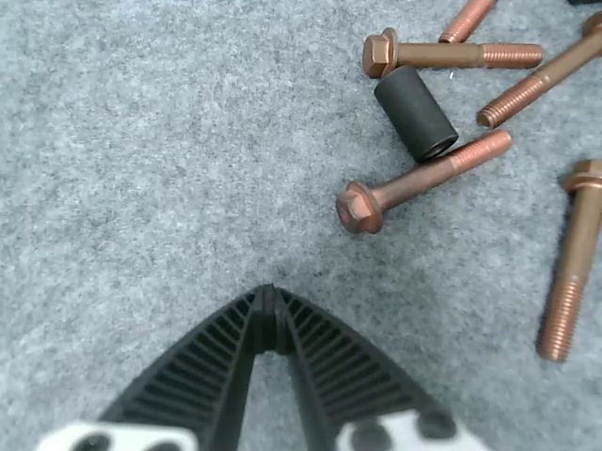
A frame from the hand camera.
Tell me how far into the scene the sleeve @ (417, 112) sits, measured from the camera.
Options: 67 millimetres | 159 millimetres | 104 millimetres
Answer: 159 millimetres
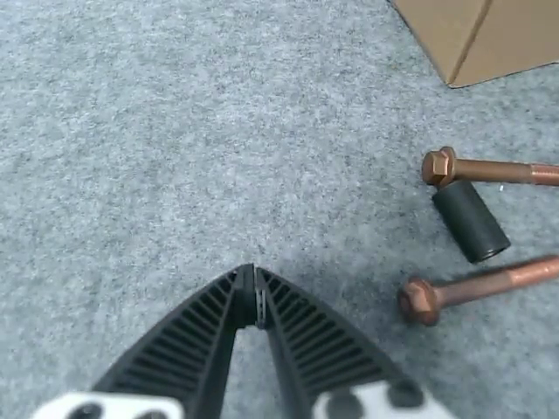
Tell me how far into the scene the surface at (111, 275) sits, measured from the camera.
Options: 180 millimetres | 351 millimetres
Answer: 180 millimetres
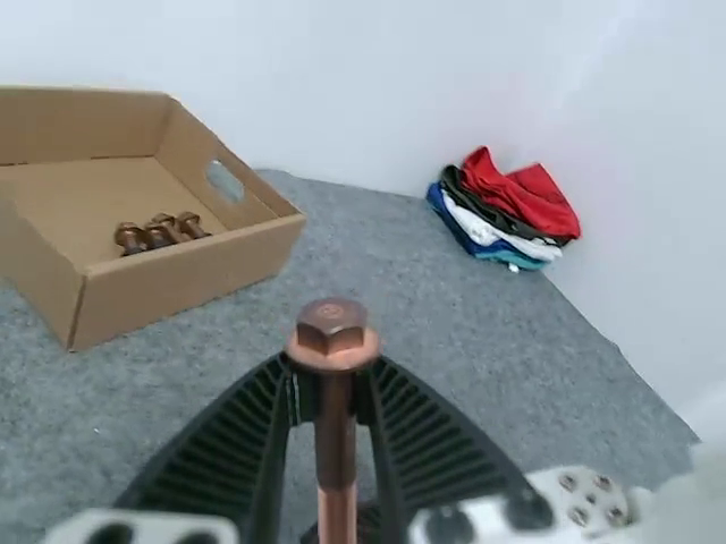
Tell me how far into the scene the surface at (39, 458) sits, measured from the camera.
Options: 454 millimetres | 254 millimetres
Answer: 254 millimetres
